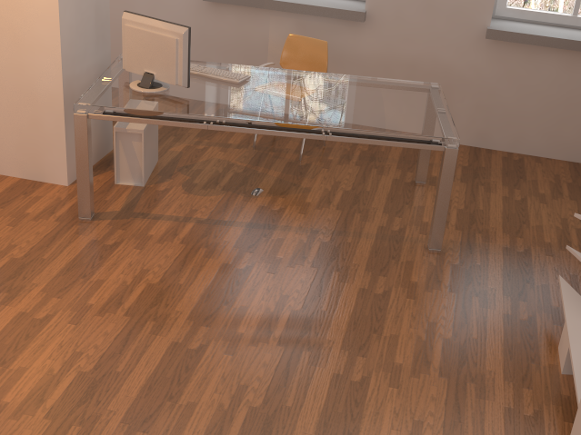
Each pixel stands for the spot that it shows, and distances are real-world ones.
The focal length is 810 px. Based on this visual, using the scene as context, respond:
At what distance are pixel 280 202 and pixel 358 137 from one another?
3.17 feet

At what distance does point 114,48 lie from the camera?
7.01 metres

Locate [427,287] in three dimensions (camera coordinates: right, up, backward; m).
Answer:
(0.78, -0.40, -4.57)

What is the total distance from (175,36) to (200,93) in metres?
0.39

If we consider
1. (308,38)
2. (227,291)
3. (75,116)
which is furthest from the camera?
(308,38)

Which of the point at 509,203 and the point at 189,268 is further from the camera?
the point at 509,203

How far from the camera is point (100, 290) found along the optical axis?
14.2 feet

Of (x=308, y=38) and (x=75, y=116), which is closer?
(x=75, y=116)

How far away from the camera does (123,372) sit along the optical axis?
3725 millimetres

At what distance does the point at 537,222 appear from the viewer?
5.44 meters

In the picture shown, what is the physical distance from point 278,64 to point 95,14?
1.81m

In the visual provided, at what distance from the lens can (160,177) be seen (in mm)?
5641

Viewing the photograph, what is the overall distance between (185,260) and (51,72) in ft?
4.97

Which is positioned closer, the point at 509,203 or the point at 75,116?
the point at 75,116

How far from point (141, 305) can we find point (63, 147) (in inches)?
62.0

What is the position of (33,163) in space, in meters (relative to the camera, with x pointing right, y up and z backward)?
(-1.70, 0.36, -5.40)

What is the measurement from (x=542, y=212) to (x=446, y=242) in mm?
928

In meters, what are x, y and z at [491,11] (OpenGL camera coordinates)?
(1.55, 1.59, -6.13)

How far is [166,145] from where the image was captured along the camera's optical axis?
20.2ft

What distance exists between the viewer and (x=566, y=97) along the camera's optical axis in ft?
20.6

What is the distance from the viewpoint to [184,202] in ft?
17.4

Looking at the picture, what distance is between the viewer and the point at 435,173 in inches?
239

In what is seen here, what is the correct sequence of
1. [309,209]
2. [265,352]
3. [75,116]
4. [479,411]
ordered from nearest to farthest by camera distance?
[479,411]
[265,352]
[75,116]
[309,209]
